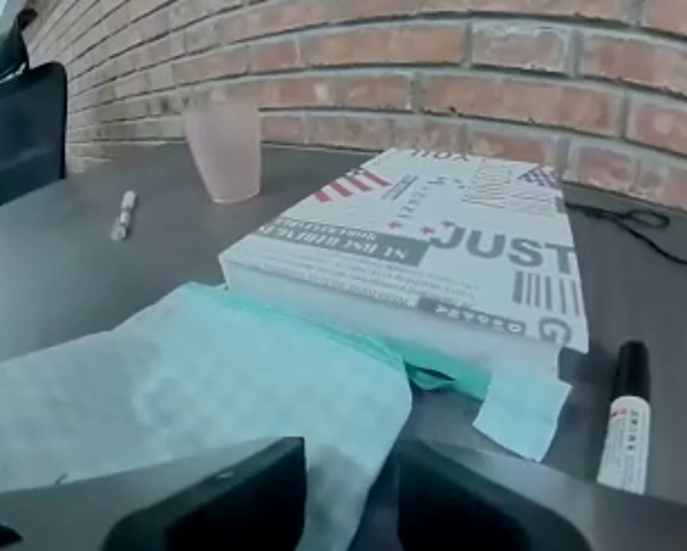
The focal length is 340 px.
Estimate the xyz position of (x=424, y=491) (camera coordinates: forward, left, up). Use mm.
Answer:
(82, -22, -60)

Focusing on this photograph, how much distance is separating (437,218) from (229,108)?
0.239 meters

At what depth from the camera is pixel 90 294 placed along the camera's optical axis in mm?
215

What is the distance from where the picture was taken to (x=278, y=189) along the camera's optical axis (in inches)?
14.37

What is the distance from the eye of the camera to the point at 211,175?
0.332 meters

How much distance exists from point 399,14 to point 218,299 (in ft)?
1.320

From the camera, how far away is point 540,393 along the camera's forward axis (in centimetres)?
11.3

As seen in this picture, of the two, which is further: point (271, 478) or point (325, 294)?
point (325, 294)

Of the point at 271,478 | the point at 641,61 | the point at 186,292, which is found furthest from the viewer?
the point at 641,61

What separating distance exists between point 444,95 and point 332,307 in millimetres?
347

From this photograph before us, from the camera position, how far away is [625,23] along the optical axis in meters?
0.224

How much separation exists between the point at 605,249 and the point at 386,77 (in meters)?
0.335

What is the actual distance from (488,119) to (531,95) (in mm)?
57

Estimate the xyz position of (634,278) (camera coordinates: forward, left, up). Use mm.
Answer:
(189, -201, -3)

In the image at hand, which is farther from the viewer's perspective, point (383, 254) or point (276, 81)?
point (276, 81)

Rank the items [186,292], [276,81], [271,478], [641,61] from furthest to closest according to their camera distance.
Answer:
1. [276,81]
2. [641,61]
3. [186,292]
4. [271,478]

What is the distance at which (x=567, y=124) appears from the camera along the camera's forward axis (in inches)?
12.19

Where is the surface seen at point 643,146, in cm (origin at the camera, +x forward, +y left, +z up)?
(27.2, -31.8, 13.7)

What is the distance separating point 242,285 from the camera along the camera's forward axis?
0.175 metres

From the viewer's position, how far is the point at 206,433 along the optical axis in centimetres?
11.9

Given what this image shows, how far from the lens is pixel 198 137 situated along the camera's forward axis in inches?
12.36

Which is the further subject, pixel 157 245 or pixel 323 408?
pixel 157 245
